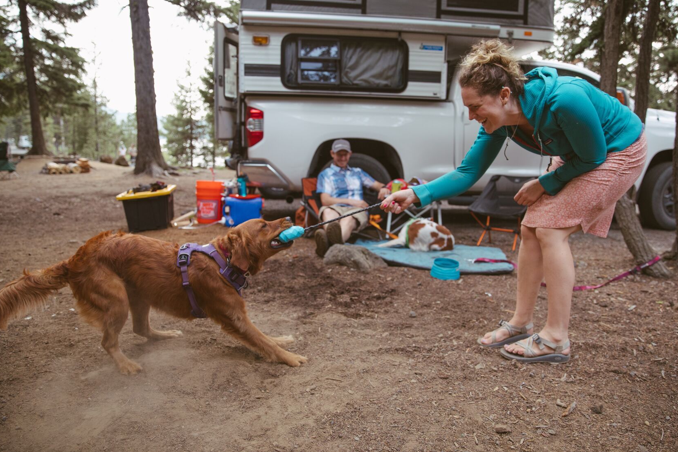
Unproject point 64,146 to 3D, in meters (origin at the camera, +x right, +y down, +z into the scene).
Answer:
(-32.17, -9.38, 53.94)

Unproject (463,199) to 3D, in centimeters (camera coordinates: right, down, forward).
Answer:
(181, -39, 659)

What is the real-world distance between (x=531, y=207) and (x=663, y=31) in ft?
26.4

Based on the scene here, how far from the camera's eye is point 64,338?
3186 millimetres

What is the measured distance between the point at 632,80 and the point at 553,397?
17.8 metres

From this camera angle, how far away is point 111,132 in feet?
172

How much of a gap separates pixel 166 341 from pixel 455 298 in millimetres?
2405

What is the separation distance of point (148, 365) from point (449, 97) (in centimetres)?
519

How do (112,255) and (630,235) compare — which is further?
(630,235)

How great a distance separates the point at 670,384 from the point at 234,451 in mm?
2451

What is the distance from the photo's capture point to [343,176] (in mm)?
6091

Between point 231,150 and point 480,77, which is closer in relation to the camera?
point 480,77

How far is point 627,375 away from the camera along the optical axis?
274 cm

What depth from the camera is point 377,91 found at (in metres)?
6.04

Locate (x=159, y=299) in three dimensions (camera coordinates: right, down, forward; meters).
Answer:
(-1.10, 0.45, 2.83)

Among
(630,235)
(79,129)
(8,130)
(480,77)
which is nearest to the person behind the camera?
(480,77)

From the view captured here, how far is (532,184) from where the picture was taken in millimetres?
2780

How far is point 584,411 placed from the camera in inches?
93.6

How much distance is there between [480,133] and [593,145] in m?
0.72

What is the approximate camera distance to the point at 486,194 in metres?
5.95

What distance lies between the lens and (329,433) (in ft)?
7.16

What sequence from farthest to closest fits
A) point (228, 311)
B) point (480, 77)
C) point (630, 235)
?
1. point (630, 235)
2. point (228, 311)
3. point (480, 77)

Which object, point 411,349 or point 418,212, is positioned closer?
point 411,349
